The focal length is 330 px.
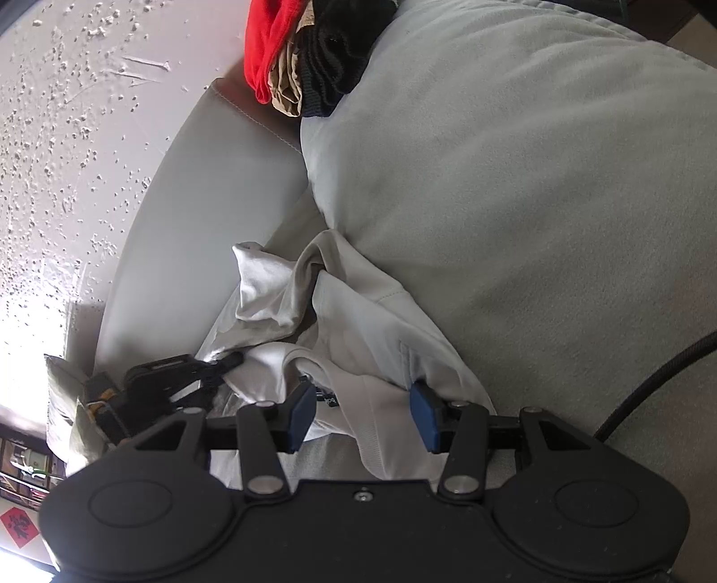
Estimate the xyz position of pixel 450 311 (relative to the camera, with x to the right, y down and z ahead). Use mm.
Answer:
(38, 0, 153)

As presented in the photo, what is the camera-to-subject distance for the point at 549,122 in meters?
0.11

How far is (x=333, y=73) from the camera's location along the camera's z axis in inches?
11.34

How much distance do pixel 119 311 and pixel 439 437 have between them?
0.79 meters

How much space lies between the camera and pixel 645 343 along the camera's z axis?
0.08 m

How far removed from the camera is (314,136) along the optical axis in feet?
1.20

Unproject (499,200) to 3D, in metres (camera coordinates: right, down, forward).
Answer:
(0.058, -0.049, 0.135)

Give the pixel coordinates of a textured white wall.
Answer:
[67,112]

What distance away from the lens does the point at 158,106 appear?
0.45 m

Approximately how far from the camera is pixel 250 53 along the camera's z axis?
0.32 metres

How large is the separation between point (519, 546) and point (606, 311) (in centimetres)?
8.4

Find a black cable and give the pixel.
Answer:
(650, 381)

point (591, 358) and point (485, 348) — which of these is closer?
point (591, 358)

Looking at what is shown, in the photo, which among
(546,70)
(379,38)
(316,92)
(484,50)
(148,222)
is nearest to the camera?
(546,70)

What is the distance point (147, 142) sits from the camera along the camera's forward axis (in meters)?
0.49

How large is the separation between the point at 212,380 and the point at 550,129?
0.35m

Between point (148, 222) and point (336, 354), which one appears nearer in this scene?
point (336, 354)

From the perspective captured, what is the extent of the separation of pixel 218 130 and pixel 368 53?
29.2cm

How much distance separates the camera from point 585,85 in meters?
0.10
